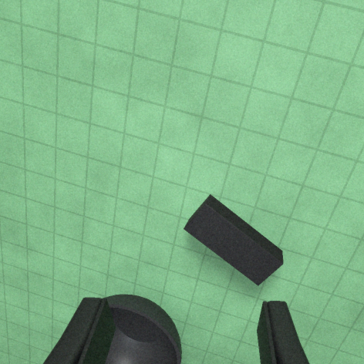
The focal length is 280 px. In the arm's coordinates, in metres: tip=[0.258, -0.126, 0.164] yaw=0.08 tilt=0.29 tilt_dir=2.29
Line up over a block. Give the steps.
Block: pixel (234, 240)
Spot straight below the gripper: (212, 237)
Offset right in the picture: about 0.015 m
Offset up in the picture: about 0.000 m
Picture right, in the arm's axes = (cos(yaw), sin(yaw)) = (cos(0.08), sin(0.08)) = (0.997, 0.080)
Picture up, in the arm's axes = (-sin(yaw), cos(yaw)) = (-0.080, 0.997)
Move = offset right * picture right + offset up * picture up = 0.015 * (0.997, 0.080) + 0.000 * (-0.080, 0.997) = (0.015, 0.001) m
Goal = tip + move = (0.258, -0.126) + (0.015, 0.001) = (0.273, -0.125) m
Distance to move = sqrt(0.015^2 + 0.001^2) = 0.015 m
Lined up to begin with (within 0.02 m)? 0.015 < 0.02, so yes
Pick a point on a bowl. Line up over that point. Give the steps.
Bowl: pixel (142, 336)
Spot straight below the gripper: (212, 237)
Offset right in the picture: about -0.065 m
Offset up in the picture: about -0.120 m
Picture right, in the arm's axes = (cos(yaw), sin(yaw)) = (cos(0.08), sin(0.08)) = (0.997, 0.080)
Picture up, in the arm's axes = (-sin(yaw), cos(yaw)) = (-0.080, 0.997)
Move = offset right * picture right + offset up * picture up = -0.065 * (0.997, 0.080) + (-0.120) * (-0.080, 0.997) = (-0.055, -0.125) m
Goal = tip + move = (0.258, -0.126) + (-0.055, -0.125) = (0.203, -0.251) m
Distance to move = sqrt((-0.055)^2 + (-0.125)^2) = 0.137 m
Lined up to begin with (within 0.02 m)? 0.137 >= 0.02, so no
